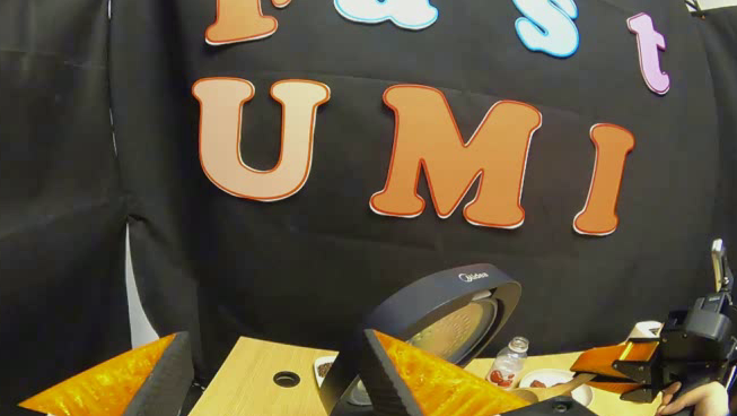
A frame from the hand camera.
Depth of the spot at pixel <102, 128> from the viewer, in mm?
Somewhere near 680 mm.
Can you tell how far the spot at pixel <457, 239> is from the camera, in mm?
Roughly 782 mm.
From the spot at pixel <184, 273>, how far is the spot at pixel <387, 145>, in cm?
Close to 65 cm.
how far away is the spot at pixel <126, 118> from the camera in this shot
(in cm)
Estimated at 72 cm.
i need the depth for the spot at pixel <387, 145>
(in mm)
Around 734 mm.
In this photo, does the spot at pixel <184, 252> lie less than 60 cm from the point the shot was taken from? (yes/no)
No
